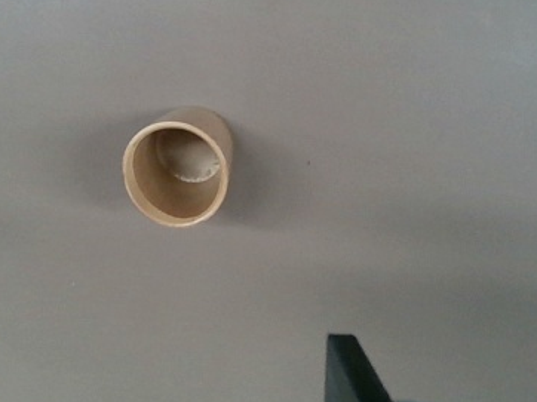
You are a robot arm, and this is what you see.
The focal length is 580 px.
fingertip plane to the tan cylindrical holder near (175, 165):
384mm
